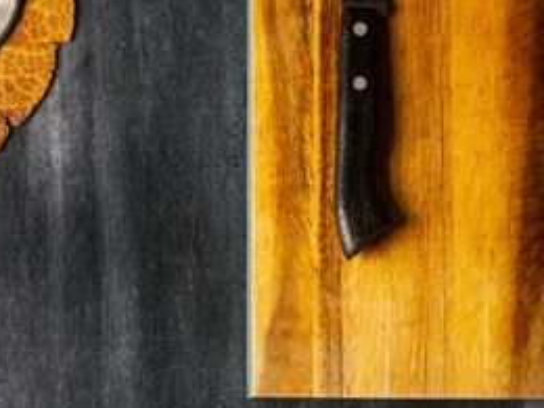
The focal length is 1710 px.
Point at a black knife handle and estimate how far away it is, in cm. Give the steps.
Location: (358, 134)
Opposite edges: (356, 9), (358, 252)
Size in the image = √((358 − 356)² + (252 − 9)²) = 243 px
Real size ≈ 11.4 cm
Depth = focal length × real size / size in the image = 1710 × 11.4 / 243 = 80.2 cm
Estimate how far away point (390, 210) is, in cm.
80.7
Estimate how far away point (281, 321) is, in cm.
80.7
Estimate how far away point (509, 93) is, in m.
0.808
